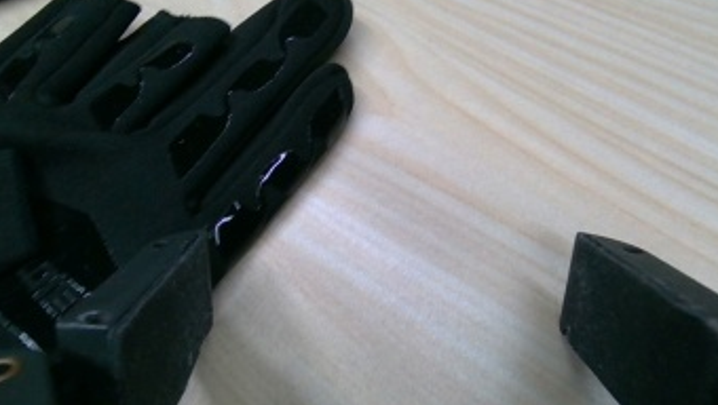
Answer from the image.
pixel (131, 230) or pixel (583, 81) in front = pixel (131, 230)
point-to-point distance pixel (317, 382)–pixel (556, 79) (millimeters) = 113
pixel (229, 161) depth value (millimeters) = 114
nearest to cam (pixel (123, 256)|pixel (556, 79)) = pixel (123, 256)
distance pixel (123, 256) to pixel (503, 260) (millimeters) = 84
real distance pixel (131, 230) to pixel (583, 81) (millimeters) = 133
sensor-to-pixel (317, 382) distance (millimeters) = 95
